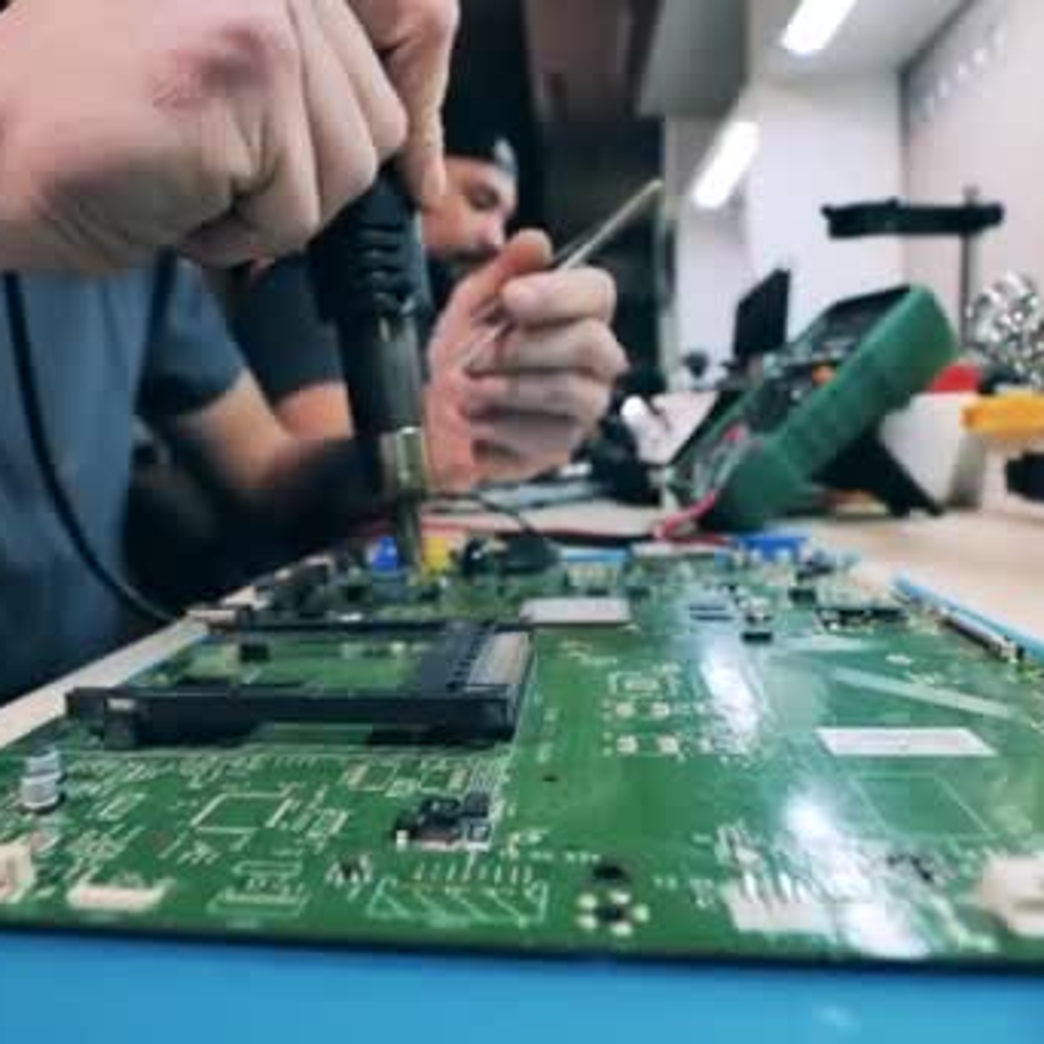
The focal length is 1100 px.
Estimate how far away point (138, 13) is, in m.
0.198
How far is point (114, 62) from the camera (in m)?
0.195
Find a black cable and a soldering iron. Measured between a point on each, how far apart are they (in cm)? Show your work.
Black cable: at (47, 459), depth ≈ 34.6 cm
Soldering iron: at (380, 343), depth ≈ 31.4 cm
Difference across the image ≈ 11.4 cm
Depth difference = 34.6 − 31.4 = 3.2 cm
Straight-line distance = √(difference across the image² + depth difference²) = √(11.4² + 3.2²) = 11.8 cm
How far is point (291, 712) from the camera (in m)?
0.205
